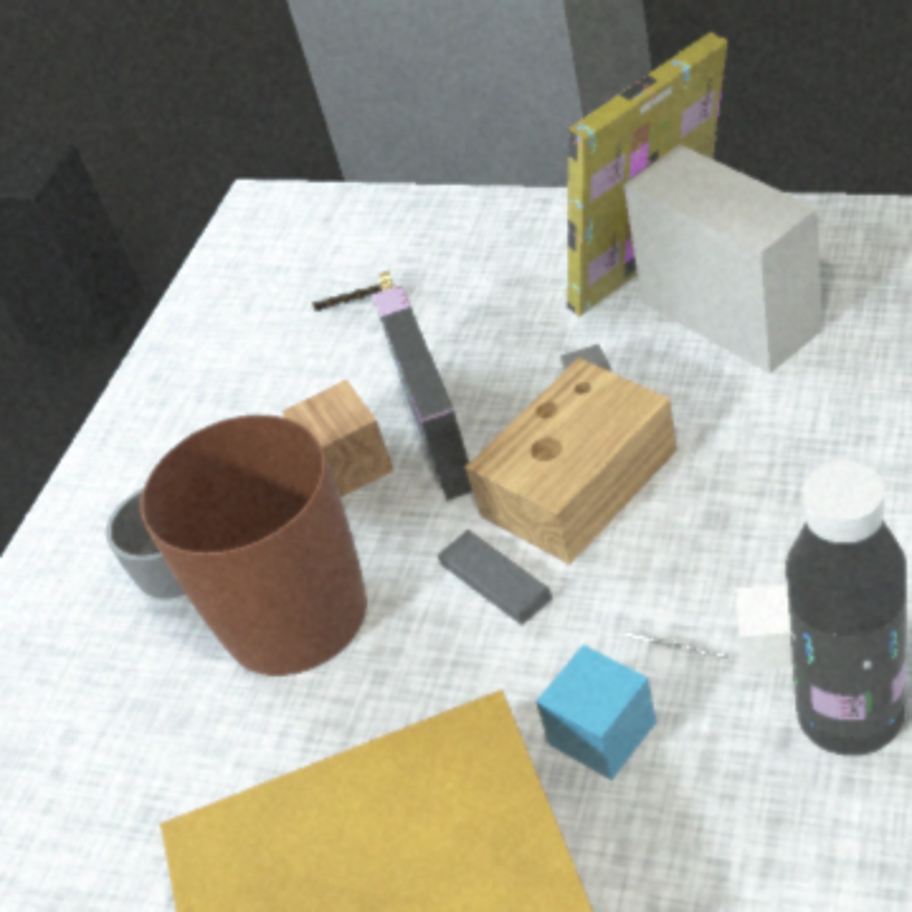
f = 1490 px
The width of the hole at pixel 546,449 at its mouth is 0.017 meters.
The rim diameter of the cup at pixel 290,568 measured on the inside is 0.085 meters.
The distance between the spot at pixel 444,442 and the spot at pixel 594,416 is 0.078 meters.
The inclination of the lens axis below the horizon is 45 deg.
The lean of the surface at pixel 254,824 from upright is 90 deg.
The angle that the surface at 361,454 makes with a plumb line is 0 deg.
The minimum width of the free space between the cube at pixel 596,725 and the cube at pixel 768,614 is 0.048 meters.
